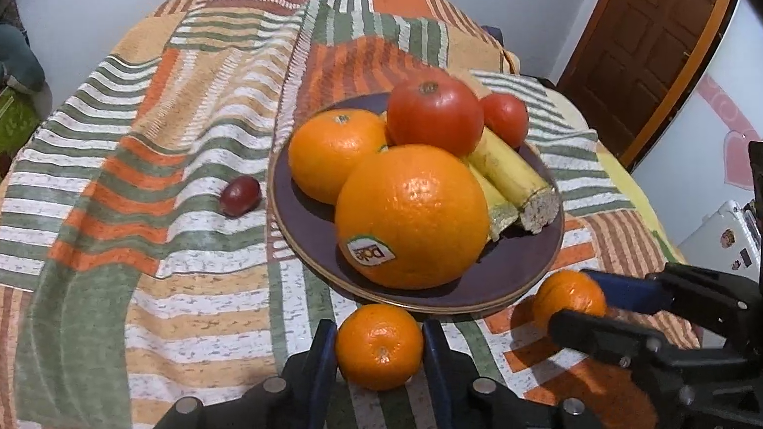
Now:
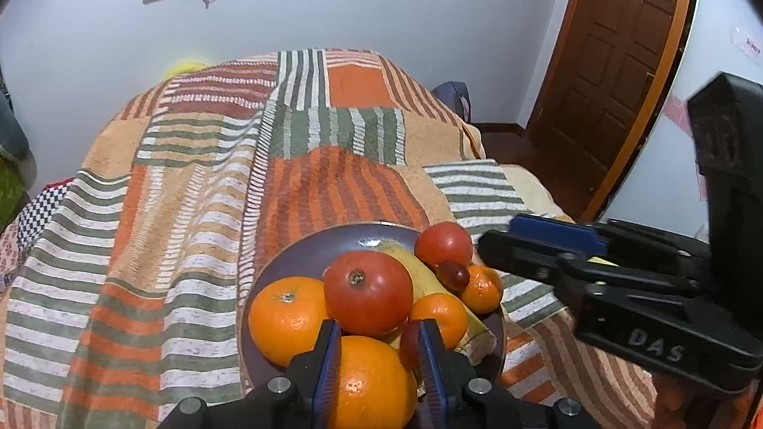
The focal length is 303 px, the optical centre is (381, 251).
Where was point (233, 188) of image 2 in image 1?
[275, 57]
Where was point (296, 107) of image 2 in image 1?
[339, 10]
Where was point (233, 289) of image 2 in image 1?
[268, 139]
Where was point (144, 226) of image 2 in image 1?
[173, 92]
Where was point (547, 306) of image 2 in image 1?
[595, 205]
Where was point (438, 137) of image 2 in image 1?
[480, 53]
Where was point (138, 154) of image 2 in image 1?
[171, 40]
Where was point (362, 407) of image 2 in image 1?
[436, 208]
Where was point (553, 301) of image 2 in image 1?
[601, 202]
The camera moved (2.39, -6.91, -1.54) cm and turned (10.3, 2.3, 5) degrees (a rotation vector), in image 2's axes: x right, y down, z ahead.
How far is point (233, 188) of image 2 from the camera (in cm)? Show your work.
Match in image 1: (275, 57)
Lens distortion: too large to triangulate
Depth by eye ~ 27.8 cm
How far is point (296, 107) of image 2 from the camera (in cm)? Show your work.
Match in image 1: (339, 10)
Lens distortion: too large to triangulate
Depth by eye ~ 42.3 cm
